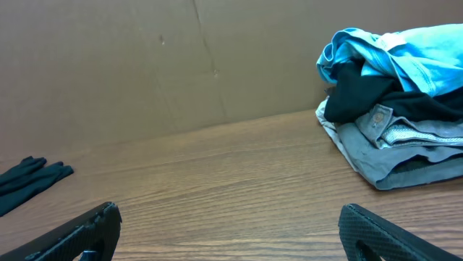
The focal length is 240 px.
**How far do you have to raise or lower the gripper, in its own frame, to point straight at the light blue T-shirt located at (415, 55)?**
For the arm to point straight at the light blue T-shirt located at (415, 55), its up/down shift in the gripper frame is 2.9 cm up.

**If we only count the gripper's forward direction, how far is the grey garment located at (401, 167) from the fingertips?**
Around 18.5 cm forward.

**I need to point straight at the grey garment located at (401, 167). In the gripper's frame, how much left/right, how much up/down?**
In the tool frame, pointing the fingers straight at the grey garment located at (401, 167) calls for a shift of 22.2 cm to the right and 9.9 cm down.

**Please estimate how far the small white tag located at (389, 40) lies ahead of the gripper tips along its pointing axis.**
The small white tag located at (389, 40) is 29.6 cm ahead.

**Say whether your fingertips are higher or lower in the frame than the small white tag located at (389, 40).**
In the frame, the fingertips appear lower than the small white tag located at (389, 40).

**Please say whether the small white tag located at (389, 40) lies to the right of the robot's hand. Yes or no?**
Yes

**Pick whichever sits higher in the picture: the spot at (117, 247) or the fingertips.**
In the picture, the fingertips appear higher than the spot at (117, 247).

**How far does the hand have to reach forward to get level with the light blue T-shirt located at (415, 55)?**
About 27.5 cm, forward only.

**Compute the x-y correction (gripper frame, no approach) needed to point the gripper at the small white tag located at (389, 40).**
The alignment correction needed for the small white tag located at (389, 40) in the tool frame is 23.4 cm to the right and 4.8 cm up.

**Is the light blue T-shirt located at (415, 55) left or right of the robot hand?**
Right for the light blue T-shirt located at (415, 55).

